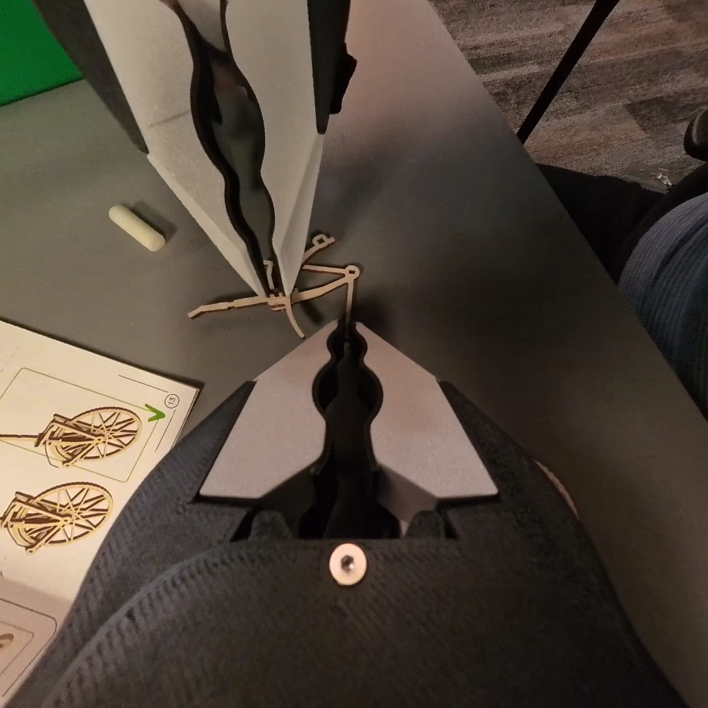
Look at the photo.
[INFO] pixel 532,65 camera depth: 50.7 inches.
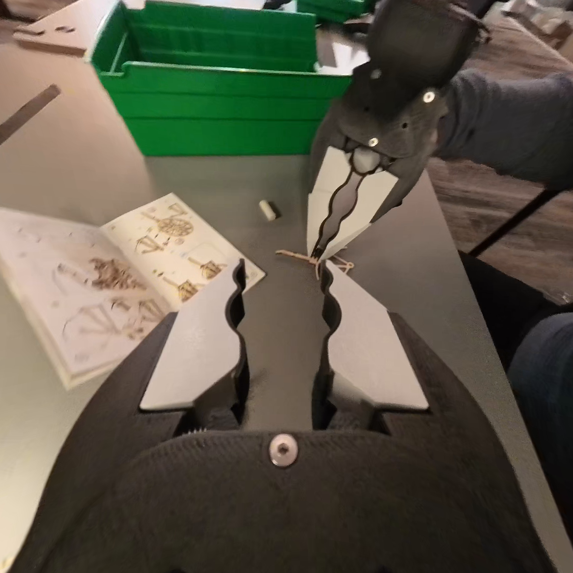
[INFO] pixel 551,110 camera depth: 9.0 inches.
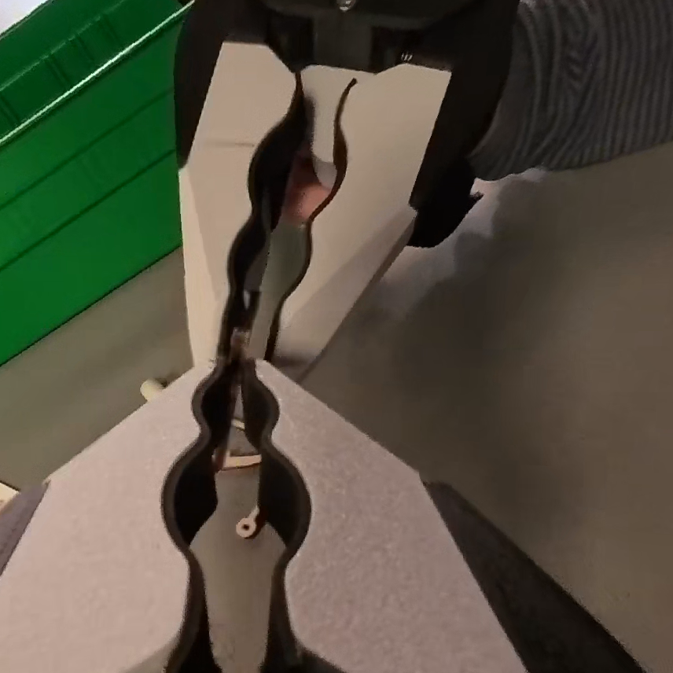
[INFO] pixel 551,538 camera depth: 7.3 inches.
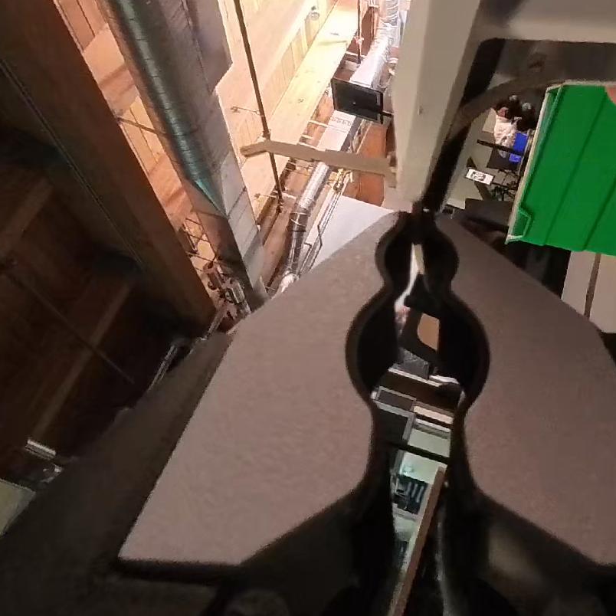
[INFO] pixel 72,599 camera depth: 2.7 inches.
